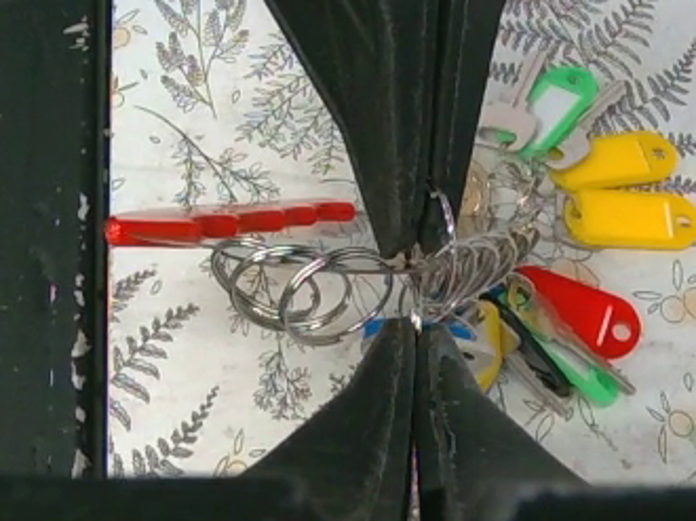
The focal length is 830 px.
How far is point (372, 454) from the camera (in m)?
0.086
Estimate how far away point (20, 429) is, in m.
0.248
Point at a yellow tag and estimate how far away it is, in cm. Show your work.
Location: (627, 159)
Edge pixels: (571, 167), (676, 152)
Size in the image = sqrt((676 - 571)^2 + (167 - 152)^2) = 106 px
True size ≈ 4.0 cm
Distance from the camera = focal length * true size / size in the image = 830 * 4.0 / 106 = 31.3 cm
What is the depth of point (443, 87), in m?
0.142
